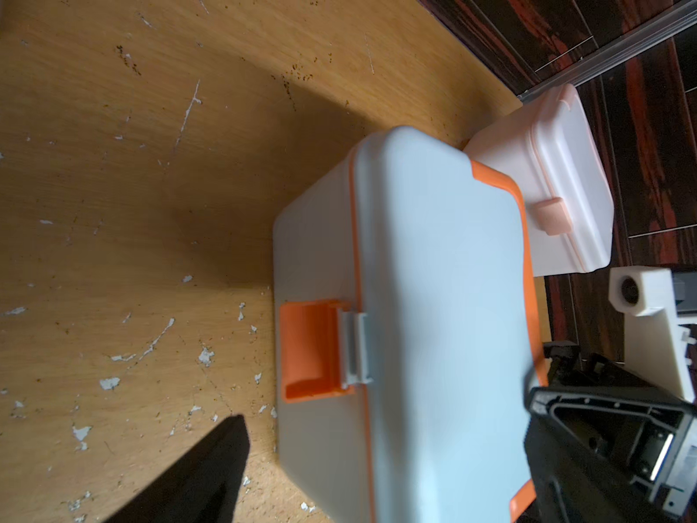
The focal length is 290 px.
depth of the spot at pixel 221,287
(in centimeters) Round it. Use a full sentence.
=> The range from the camera to the spot at pixel 221,287 is 23 cm.
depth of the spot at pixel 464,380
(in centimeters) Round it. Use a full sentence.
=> The range from the camera to the spot at pixel 464,380 is 14 cm.
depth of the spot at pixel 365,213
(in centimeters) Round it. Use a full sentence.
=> The range from the camera to the spot at pixel 365,213 is 14 cm.
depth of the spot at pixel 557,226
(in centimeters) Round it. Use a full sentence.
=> The range from the camera to the spot at pixel 557,226 is 35 cm.
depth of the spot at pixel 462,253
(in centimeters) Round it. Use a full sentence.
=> The range from the camera to the spot at pixel 462,253 is 15 cm.
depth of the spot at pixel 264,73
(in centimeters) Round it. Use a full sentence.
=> The range from the camera to the spot at pixel 264,73 is 28 cm.
